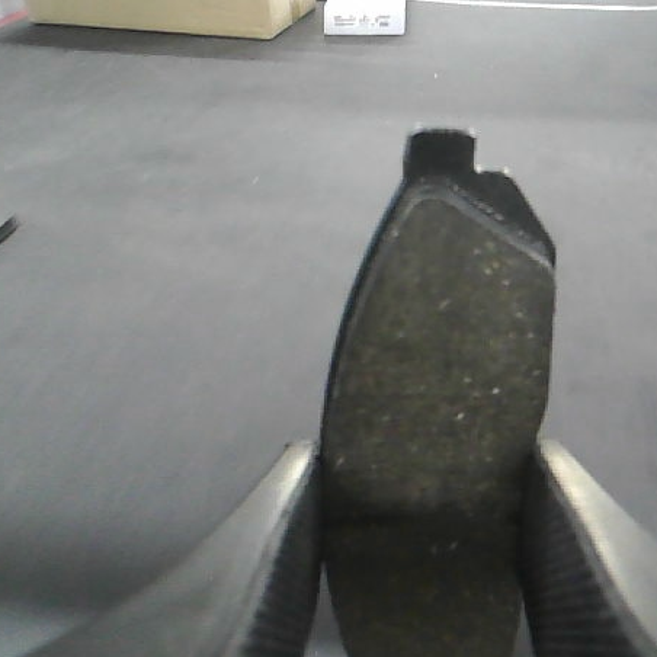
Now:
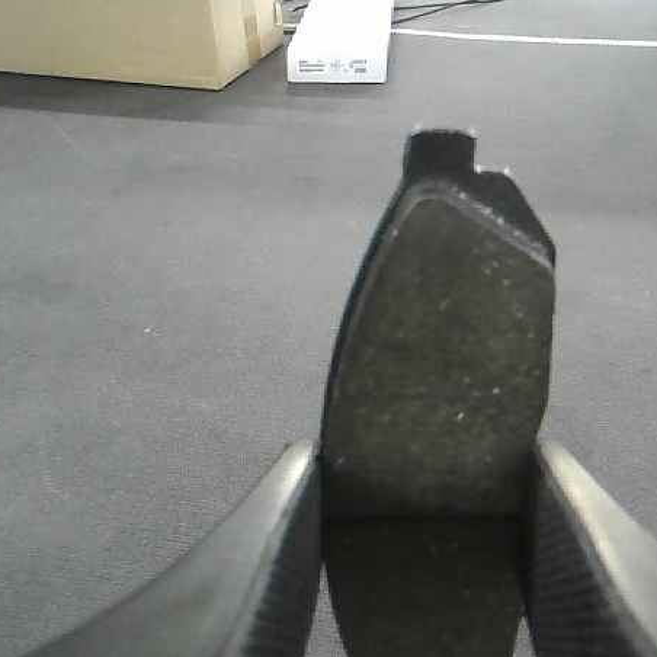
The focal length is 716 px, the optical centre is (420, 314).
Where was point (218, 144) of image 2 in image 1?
[277, 75]
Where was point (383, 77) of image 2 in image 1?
[401, 31]
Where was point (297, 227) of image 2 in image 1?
[348, 125]
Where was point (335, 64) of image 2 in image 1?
[363, 19]
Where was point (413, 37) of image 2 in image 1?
[424, 3]
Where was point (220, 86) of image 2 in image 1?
[271, 36]
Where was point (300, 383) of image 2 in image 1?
[365, 206]
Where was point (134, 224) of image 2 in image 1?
[226, 123]
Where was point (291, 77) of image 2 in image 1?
[327, 31]
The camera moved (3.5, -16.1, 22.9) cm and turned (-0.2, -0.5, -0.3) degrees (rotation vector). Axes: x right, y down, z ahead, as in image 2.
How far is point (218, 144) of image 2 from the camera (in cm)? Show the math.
Same point in image 1: (277, 75)
Lens distortion: small
Corrected for the turn = (277, 75) rotated by (0.2, 0.5, 0.3) degrees = (285, 72)
Shift in y = 72 − 144 = -72 px
Pixels from centre = 72 − 314 = -242 px
Depth = (focal length × move down − pixels from centre × move ahead) / shift = (716 × (-16.1) − (-242) × 22.9) / (-72) = (-11527.6 − (-5541.8)) / (-72) = -5985.8 / (-72) = 83.1 cm
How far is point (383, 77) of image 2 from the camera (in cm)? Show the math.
Same point in image 1: (401, 31)
Lens distortion: small
Corrected for the turn = (401, 31) rotated by (0.2, 0.5, 0.3) degrees = (409, 28)
Shift in y = 28 − 77 = -49 px
Pixels from centre = 28 − 314 = -286 px
Depth = (focal length × move down − pixels from centre × move ahead) / shift = (716 × (-16.1) − (-286) × 22.9) / (-49) = (-11527.6 − (-6549.4)) / (-49) = -4978.2 / (-49) = 101.6 cm
